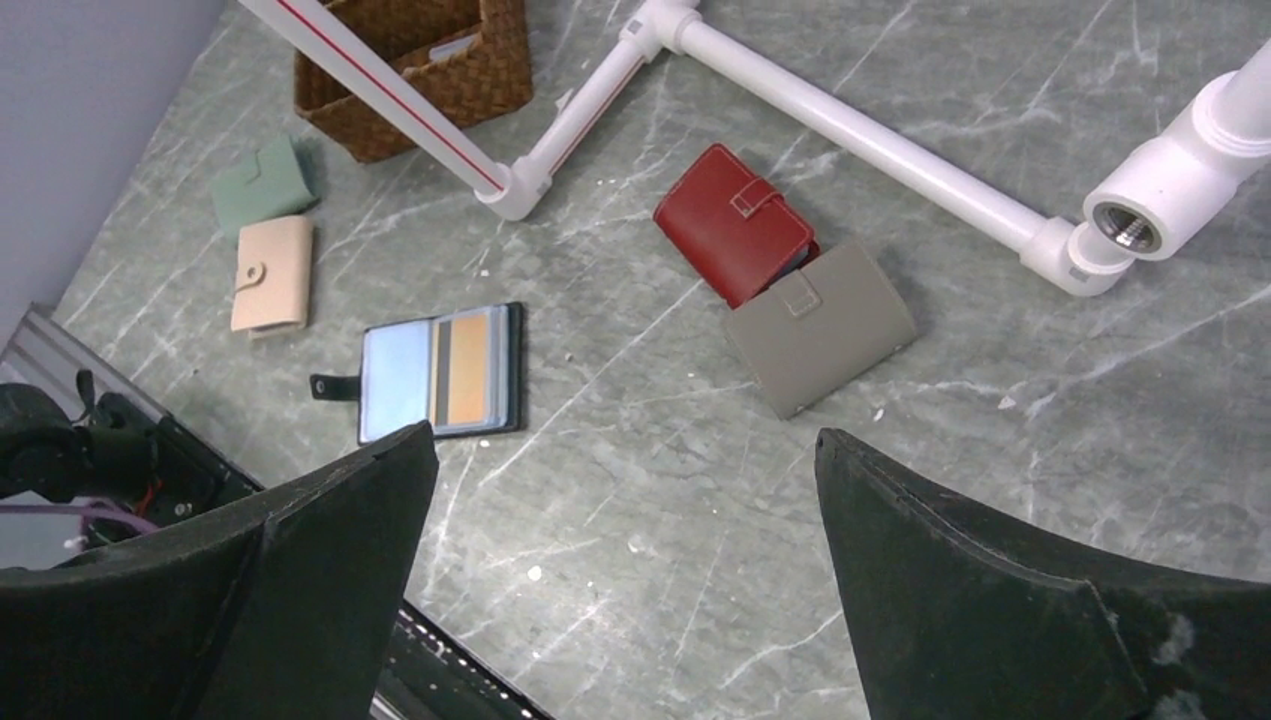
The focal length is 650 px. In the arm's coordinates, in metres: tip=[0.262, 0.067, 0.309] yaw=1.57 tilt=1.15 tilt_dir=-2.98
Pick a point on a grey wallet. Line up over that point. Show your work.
Grey wallet: at (823, 326)
Spot straight below the gripper: (796, 497)
Gap right in the picture: about 0.028 m
Gap up in the picture: about 0.104 m
Picture right, in the arm's axes = (cos(yaw), sin(yaw)) = (cos(1.57), sin(1.57)) = (0.001, 1.000)
Picture up, in the arm's axes = (-sin(yaw), cos(yaw)) = (-1.000, 0.001)
Move = gap right * picture right + gap up * picture up = 0.028 * (0.001, 1.000) + 0.104 * (-1.000, 0.001) = (-0.104, 0.028) m
Goal = tip + move = (0.262, 0.067) + (-0.104, 0.028) = (0.158, 0.095) m
Distance to move = sqrt((-0.104)^2 + 0.028^2) = 0.108 m
Lined up to begin with (within 0.02 m)? 0.108 >= 0.02, so no
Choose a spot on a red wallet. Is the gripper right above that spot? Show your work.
Red wallet: at (726, 218)
Spot straight below the gripper: (796, 497)
Gap right in the picture: about -0.033 m
Gap up in the picture: about 0.189 m
Picture right, in the arm's axes = (cos(yaw), sin(yaw)) = (cos(1.57), sin(1.57)) = (0.001, 1.000)
Picture up, in the arm's axes = (-sin(yaw), cos(yaw)) = (-1.000, 0.001)
Move = gap right * picture right + gap up * picture up = -0.033 * (0.001, 1.000) + 0.189 * (-1.000, 0.001) = (-0.189, -0.033) m
Goal = tip + move = (0.262, 0.067) + (-0.189, -0.033) = (0.073, 0.034) m
Distance to move = sqrt((-0.189)^2 + (-0.033)^2) = 0.192 m
Lined up (within 0.02 m)? 0.192 >= 0.02, so no
